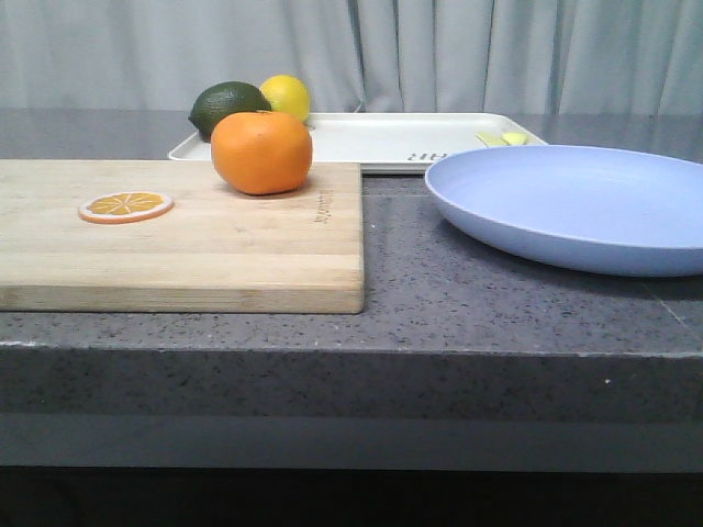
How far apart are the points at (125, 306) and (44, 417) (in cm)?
7.9
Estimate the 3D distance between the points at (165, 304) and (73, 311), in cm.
4.7
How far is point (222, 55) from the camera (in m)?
0.81
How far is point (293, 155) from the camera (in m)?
0.38
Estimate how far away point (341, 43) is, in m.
0.79
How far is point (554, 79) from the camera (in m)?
0.84
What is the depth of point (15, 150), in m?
0.88
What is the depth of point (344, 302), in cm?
26.8
